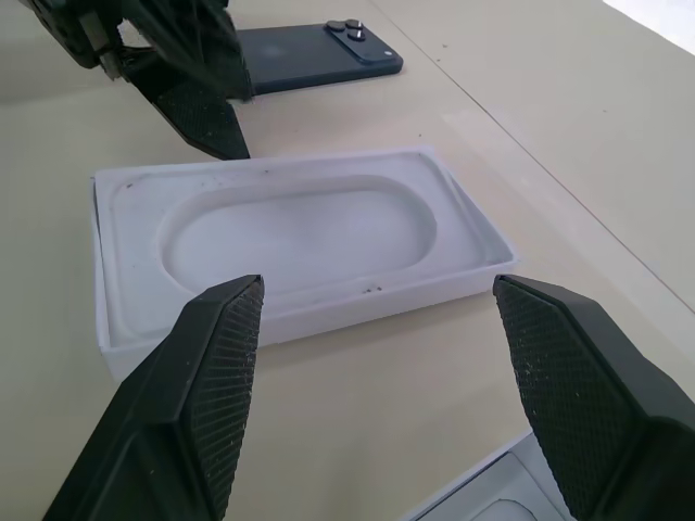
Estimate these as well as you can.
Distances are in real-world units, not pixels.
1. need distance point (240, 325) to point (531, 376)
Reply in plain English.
Estimated: 5.7 cm.
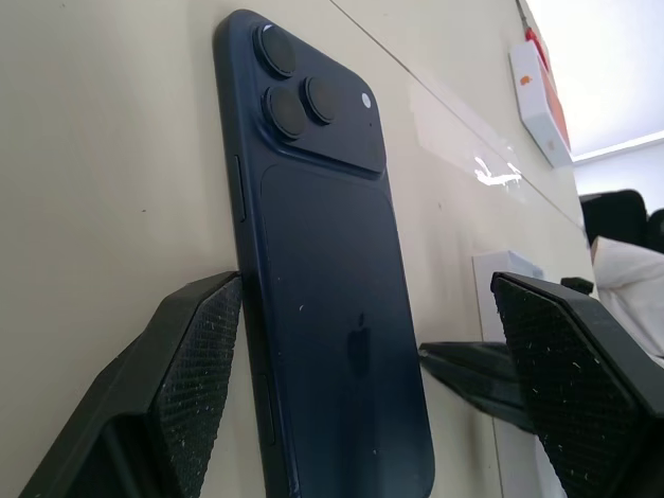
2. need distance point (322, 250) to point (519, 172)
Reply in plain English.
Estimated: 33.5 cm.
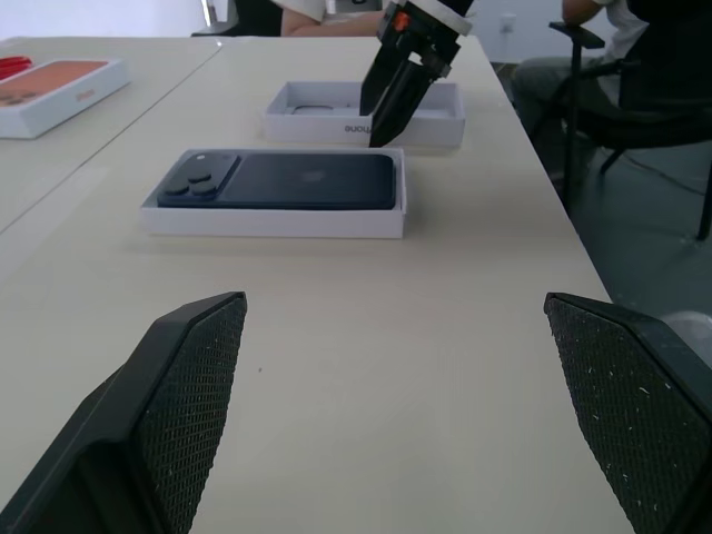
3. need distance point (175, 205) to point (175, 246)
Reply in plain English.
Estimated: 2.9 cm.
